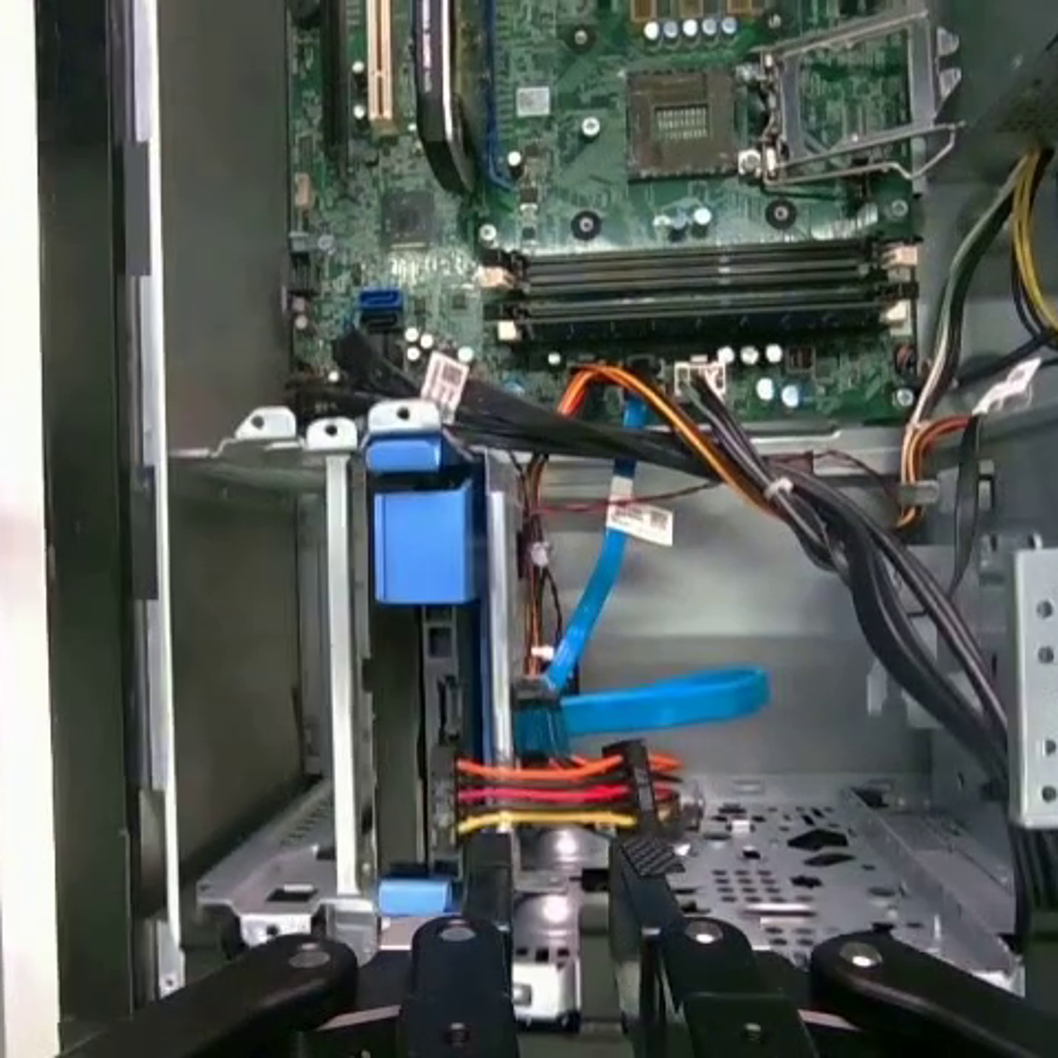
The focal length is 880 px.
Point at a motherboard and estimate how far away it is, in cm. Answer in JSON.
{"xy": [536, 188], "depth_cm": 34.8}
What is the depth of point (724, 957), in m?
0.11
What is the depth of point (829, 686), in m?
0.35
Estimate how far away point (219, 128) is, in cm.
28.4
